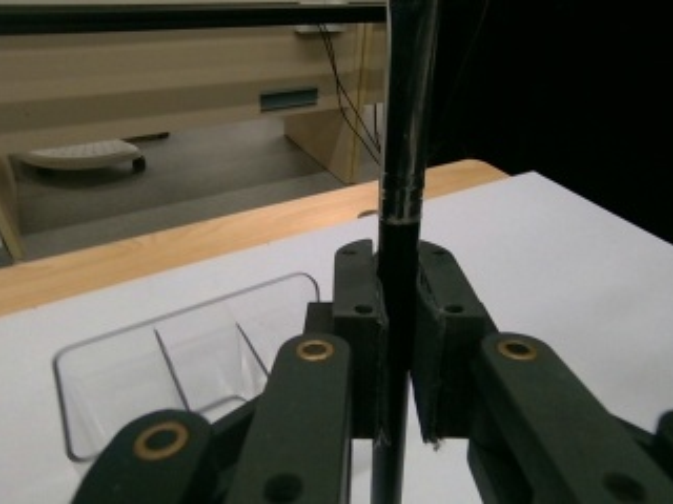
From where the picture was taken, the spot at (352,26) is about 147.9 cm away.
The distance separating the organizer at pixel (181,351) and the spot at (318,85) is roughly 144.9 cm.
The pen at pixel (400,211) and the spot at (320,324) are 2.7 cm apart.
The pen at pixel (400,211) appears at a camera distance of 8.5 cm.
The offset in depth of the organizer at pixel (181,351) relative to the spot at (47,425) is -4.4 cm.
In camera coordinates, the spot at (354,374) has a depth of 8.1 cm.
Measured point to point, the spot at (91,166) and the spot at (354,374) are 184.1 cm apart.
